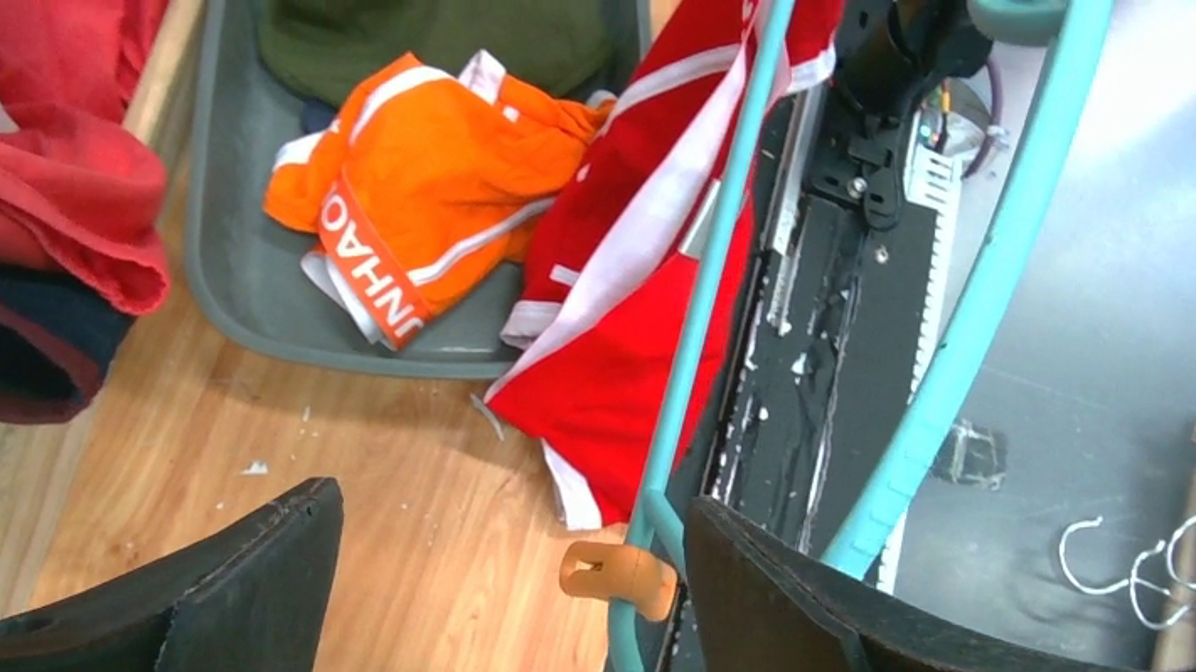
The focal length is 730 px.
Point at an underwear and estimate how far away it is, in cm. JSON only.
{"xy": [418, 186], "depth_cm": 39.0}
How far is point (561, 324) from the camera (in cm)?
35.3
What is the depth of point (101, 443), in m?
0.407
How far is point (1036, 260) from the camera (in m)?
0.528
